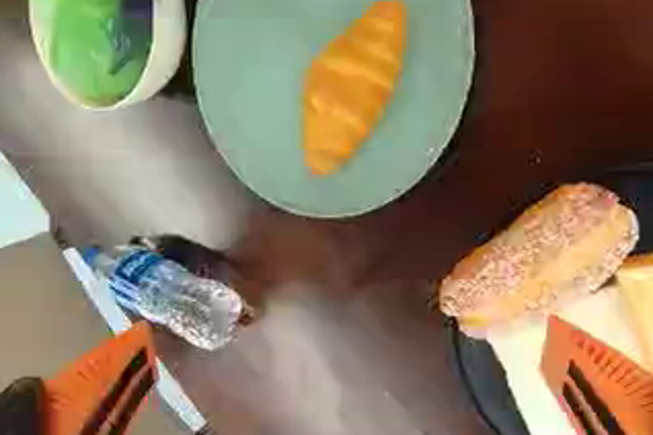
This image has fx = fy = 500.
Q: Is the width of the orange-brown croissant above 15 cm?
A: nope
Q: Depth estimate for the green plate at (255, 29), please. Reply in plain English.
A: The depth of the green plate at (255, 29) is 42.4 cm.
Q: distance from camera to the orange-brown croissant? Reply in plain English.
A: The orange-brown croissant appears at a camera distance of 36.0 cm.
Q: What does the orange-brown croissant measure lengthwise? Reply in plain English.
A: The object referred to as the orange-brown croissant is roughly 13.0 cm long.
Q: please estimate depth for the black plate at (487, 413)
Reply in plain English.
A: The depth of the black plate at (487, 413) is 39.6 cm.
